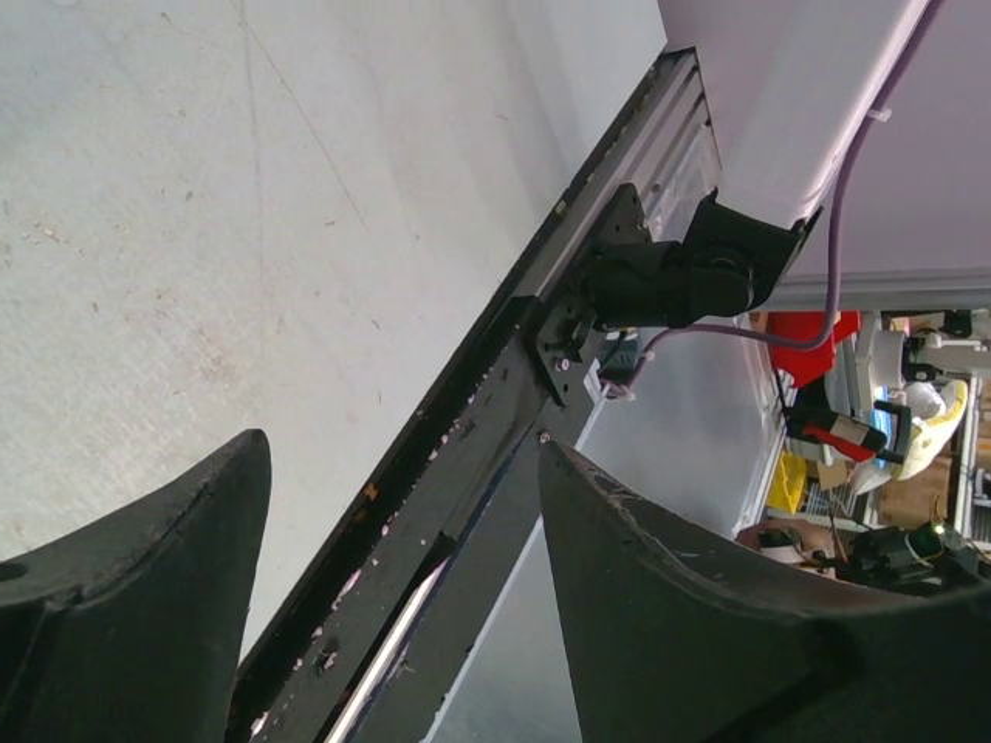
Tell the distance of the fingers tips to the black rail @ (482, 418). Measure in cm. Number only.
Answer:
28.0
